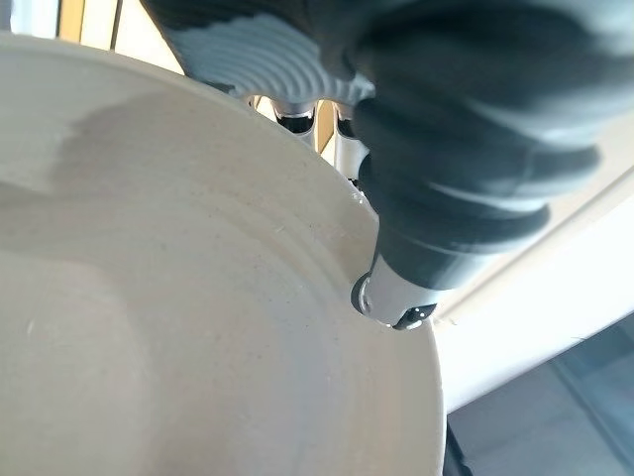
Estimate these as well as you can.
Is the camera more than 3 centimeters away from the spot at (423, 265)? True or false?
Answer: True.
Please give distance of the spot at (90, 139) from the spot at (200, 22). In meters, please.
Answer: About 0.071 meters apart.
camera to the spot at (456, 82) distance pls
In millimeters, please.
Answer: The camera is 45 millimeters from the spot at (456, 82).
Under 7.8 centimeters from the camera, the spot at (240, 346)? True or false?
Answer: False.
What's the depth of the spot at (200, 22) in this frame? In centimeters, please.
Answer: It's about 6.6 centimeters away.
